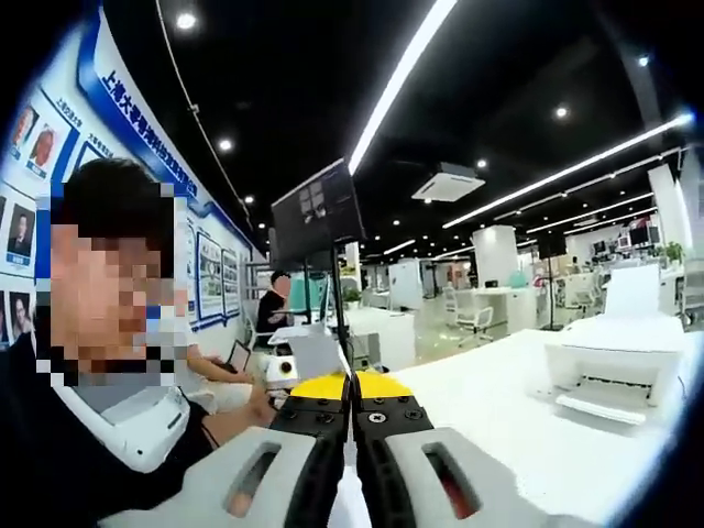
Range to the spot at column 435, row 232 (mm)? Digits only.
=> 5021
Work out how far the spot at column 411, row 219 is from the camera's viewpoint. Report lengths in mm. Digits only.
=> 5045
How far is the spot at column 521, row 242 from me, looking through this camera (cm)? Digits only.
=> 495.5
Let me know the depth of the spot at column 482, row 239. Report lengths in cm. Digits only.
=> 496.6
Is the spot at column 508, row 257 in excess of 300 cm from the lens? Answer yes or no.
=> Yes.
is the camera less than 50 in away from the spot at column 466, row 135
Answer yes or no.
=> No.
